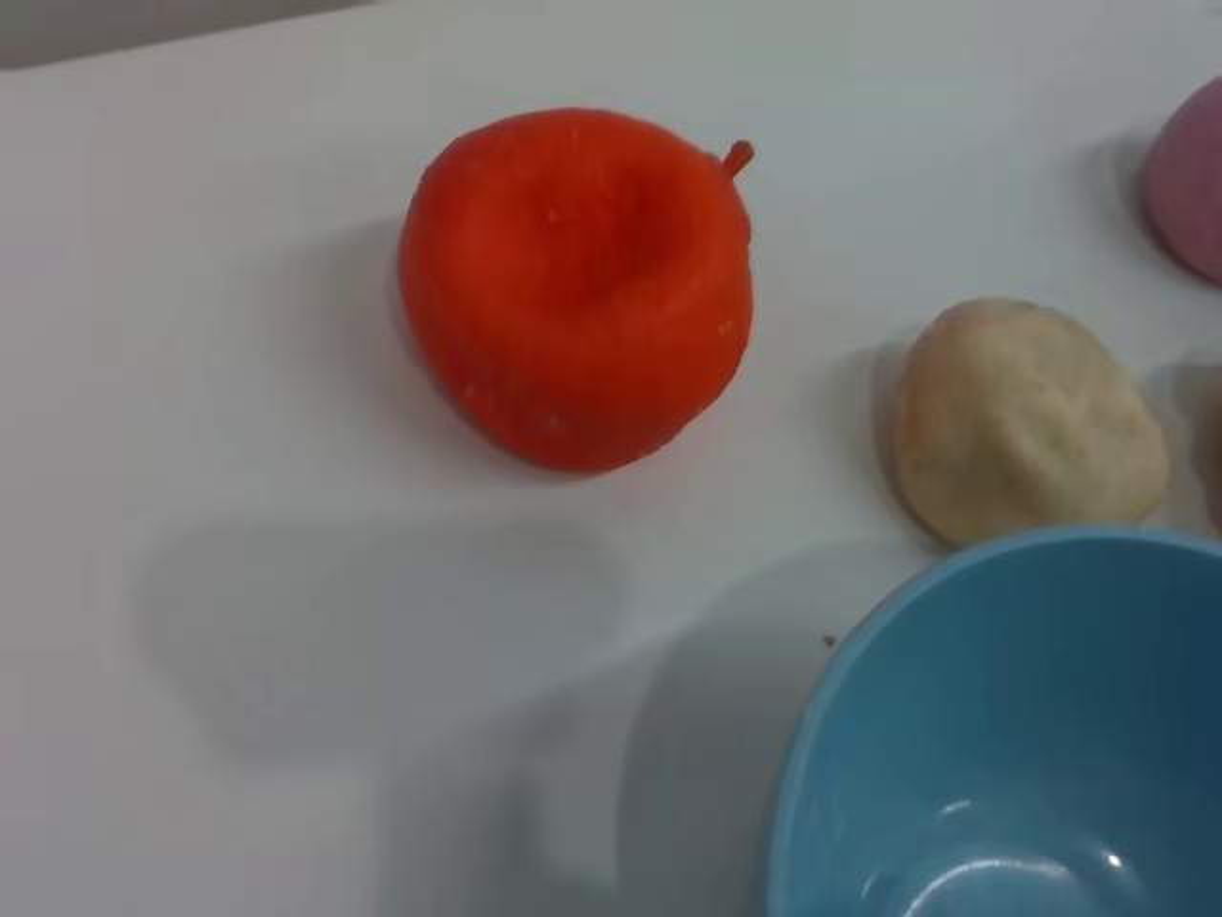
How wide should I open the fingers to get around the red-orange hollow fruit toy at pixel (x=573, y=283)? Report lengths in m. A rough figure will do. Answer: 0.08 metres.
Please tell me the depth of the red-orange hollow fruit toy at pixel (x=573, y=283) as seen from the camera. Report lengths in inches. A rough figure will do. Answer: 10 inches.
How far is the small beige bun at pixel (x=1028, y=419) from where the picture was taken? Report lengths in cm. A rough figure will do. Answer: 27 centimetres.
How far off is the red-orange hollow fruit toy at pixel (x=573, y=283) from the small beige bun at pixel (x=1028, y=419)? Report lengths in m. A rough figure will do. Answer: 0.11 metres.
